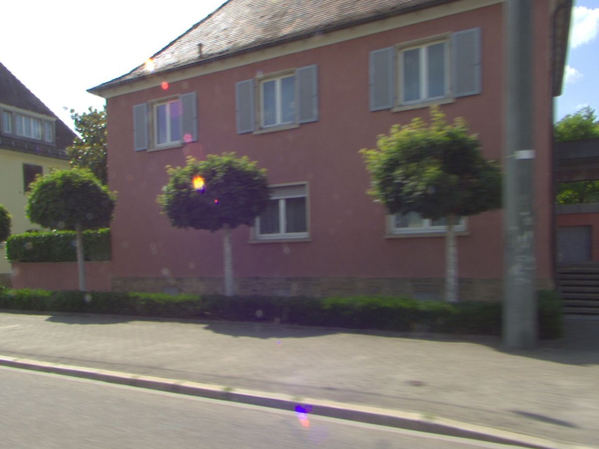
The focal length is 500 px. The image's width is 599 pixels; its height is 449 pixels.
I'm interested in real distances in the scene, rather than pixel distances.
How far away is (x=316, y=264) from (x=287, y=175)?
2424 mm

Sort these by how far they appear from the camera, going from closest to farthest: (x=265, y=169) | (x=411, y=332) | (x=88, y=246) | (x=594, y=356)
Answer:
(x=594, y=356), (x=411, y=332), (x=265, y=169), (x=88, y=246)

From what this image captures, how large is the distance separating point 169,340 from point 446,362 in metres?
4.50

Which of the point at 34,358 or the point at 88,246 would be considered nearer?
the point at 34,358

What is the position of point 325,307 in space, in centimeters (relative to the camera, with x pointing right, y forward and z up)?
(47, 935, -148)

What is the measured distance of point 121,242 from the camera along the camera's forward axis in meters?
16.0

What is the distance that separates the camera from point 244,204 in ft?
35.7

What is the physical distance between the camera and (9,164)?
23995 mm

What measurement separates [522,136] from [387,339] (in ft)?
11.9

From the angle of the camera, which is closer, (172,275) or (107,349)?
(107,349)

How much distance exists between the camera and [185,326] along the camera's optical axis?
33.0 feet

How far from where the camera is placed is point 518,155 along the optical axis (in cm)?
784

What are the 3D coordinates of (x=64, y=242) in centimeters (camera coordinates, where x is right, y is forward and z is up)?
(-825, 1681, -59)

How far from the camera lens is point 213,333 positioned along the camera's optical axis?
366 inches

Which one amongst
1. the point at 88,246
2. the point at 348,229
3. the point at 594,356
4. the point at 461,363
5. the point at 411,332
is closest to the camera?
the point at 461,363

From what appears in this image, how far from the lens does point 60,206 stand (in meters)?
12.6

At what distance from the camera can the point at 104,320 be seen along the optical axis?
1097 cm

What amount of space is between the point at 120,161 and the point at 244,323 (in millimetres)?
8626

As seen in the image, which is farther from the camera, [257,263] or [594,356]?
[257,263]

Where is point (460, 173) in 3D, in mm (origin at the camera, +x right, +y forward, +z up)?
(2843, 9487, 868)

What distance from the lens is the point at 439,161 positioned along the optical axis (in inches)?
359

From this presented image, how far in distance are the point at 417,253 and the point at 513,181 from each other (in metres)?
4.49

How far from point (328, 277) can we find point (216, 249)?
3.55 metres
